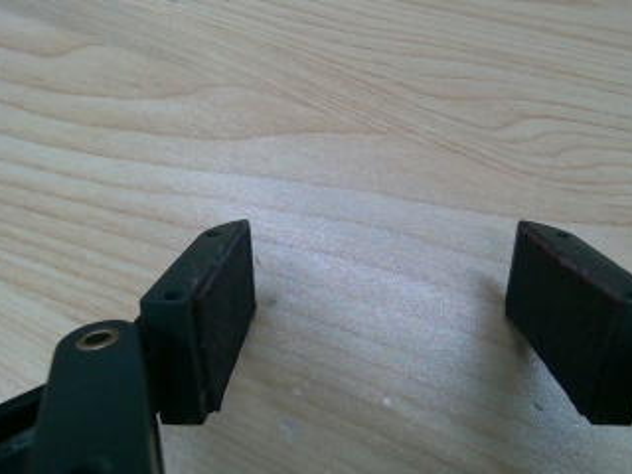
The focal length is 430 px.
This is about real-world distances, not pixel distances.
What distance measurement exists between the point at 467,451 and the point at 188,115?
0.126 m

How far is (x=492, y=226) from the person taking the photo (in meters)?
0.118

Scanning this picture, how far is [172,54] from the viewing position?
0.158 metres

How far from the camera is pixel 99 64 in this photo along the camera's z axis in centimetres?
15.7

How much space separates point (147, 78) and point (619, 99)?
162 millimetres

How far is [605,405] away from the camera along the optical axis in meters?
0.065

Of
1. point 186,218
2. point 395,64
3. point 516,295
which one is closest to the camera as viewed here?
point 516,295

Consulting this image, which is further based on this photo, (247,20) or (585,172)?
(247,20)

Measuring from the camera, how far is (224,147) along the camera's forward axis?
0.136 meters

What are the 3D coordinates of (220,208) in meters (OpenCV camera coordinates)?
(-0.027, -0.008, 0.126)

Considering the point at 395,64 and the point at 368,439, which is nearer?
the point at 368,439

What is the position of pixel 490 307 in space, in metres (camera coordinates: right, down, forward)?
(0.045, 0.018, 0.108)

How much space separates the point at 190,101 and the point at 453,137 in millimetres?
87

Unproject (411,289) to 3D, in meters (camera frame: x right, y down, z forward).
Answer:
(0.025, 0.014, 0.111)

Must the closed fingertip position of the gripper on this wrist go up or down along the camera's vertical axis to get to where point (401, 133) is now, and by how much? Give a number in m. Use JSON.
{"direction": "up", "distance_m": 0.040}

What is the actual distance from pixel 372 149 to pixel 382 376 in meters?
0.068

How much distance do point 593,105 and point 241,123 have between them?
0.117m

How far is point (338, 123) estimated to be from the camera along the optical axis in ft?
0.454

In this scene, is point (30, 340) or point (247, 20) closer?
point (30, 340)

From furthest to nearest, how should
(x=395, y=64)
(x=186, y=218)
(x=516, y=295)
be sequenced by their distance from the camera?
(x=395, y=64) > (x=186, y=218) > (x=516, y=295)

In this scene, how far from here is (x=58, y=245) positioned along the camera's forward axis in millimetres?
123

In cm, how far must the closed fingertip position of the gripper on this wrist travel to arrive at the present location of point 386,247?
0.7

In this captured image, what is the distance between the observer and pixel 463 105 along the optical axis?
0.458ft

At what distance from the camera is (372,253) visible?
11.6 centimetres

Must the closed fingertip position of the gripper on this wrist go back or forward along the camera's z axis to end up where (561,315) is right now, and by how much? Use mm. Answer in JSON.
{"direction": "back", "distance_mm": 38}

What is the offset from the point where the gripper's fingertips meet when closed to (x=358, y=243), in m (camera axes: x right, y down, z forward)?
(-0.005, -0.005, 0.007)

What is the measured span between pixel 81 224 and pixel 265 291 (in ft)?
0.188
